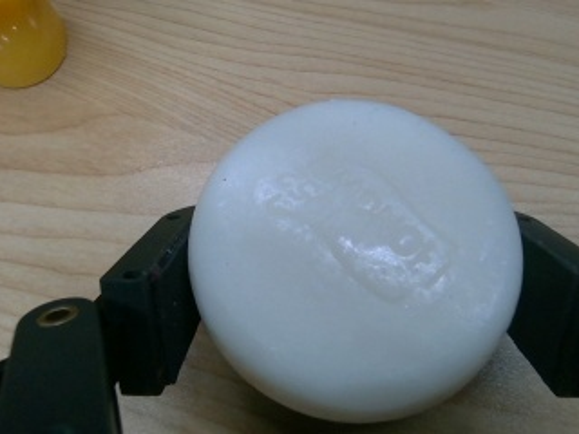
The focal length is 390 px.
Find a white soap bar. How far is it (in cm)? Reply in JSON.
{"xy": [355, 245], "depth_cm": 6.7}
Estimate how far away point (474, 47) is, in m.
0.143
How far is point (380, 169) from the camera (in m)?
0.073
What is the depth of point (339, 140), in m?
0.076
